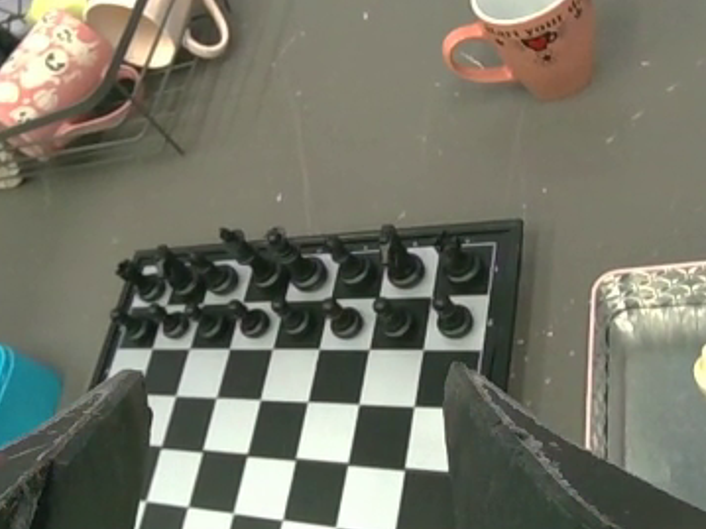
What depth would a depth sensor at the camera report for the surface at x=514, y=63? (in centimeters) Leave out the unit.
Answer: 50.3
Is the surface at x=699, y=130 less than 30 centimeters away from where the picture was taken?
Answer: no
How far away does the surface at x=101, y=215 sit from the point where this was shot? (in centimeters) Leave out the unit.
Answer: 69.9
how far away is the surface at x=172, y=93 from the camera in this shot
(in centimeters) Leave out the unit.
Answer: 74.2
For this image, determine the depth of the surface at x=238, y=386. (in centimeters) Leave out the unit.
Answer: 50.6
